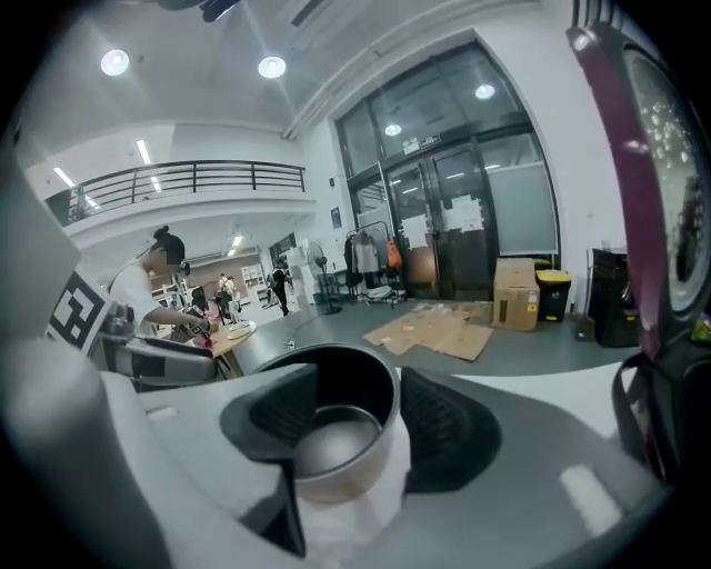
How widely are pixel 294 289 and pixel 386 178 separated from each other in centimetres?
353.8

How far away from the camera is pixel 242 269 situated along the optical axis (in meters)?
6.246

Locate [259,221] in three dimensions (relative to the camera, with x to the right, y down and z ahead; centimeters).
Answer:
(-244.2, -158.1, 367.5)

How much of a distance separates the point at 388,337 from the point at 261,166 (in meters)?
4.409

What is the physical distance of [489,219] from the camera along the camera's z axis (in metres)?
1.929

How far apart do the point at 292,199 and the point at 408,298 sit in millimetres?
3319

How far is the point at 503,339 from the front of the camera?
4.351ft

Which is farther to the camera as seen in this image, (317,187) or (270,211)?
(317,187)

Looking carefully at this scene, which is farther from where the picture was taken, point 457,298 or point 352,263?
point 352,263

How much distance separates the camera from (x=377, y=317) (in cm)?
263.5

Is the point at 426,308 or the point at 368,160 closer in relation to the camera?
the point at 426,308

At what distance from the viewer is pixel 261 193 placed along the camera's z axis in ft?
9.526

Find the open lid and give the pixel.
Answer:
(633, 167)

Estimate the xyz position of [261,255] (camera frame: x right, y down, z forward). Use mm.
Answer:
(-4230, -1332, 6737)

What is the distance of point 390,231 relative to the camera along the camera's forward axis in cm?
307.1

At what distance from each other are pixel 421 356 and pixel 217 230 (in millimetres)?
4840

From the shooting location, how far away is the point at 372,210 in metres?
3.265

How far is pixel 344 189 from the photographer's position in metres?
3.352
